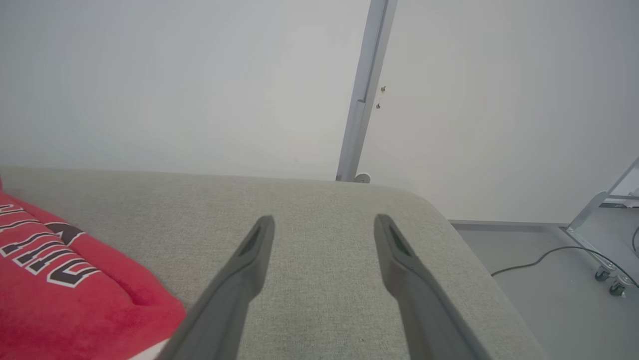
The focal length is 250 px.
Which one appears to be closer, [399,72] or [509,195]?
[399,72]

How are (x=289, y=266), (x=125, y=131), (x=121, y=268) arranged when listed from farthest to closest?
(x=125, y=131) → (x=289, y=266) → (x=121, y=268)

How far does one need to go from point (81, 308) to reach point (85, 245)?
6.9 cm

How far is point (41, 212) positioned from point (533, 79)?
0.928 m

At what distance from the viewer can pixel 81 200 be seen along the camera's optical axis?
0.952 feet

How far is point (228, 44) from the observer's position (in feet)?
1.399

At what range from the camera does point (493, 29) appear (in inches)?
19.85

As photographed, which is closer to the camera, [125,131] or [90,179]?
[90,179]

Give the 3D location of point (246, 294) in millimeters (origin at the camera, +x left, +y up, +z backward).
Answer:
(22, -35, -76)

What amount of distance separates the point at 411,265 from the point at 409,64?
21.37 inches

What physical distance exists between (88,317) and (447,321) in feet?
0.692

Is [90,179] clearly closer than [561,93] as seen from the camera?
Yes

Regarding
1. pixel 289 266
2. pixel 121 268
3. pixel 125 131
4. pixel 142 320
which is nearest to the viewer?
pixel 142 320

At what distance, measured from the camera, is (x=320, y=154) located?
0.583 m

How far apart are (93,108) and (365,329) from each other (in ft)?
1.883

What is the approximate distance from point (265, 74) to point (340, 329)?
17.01 inches

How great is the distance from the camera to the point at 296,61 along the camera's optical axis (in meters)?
0.461

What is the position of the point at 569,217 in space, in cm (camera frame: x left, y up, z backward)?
(-101.9, -15.2, -95.5)

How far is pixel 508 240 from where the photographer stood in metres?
0.904

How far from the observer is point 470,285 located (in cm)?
27.7

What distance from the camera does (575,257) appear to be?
0.891 m

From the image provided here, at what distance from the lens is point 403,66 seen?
0.520 m

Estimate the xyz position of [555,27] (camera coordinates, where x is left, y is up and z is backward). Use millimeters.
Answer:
(-537, 346, -522)
